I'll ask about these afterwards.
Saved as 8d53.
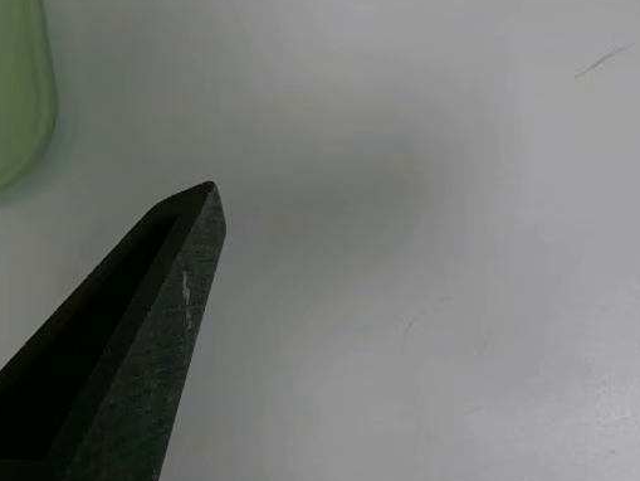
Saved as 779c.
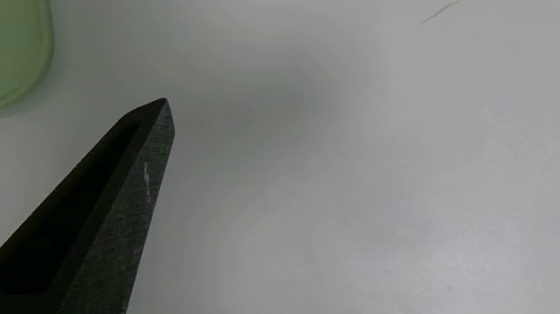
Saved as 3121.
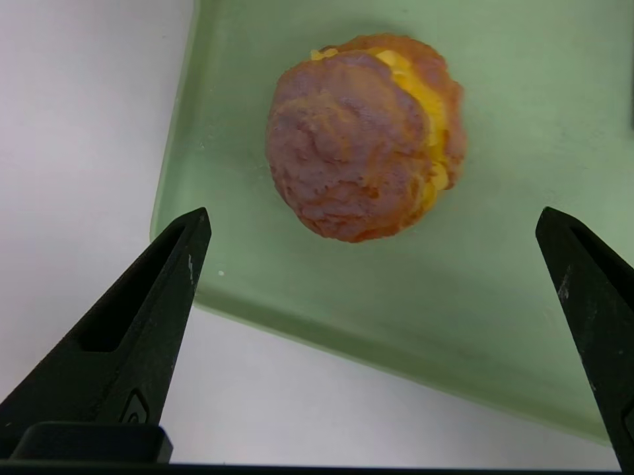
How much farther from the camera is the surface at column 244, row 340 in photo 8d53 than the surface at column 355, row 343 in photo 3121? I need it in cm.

10.2

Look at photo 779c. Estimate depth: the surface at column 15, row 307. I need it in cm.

7.5

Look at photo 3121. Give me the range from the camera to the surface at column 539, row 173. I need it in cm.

17.8

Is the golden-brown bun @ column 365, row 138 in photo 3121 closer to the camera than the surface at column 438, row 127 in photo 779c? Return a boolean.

True

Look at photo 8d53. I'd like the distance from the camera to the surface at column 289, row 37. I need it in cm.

30.9

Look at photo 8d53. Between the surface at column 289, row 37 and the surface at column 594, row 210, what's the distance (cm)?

13.1

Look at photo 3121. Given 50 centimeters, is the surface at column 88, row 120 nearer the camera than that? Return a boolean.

True

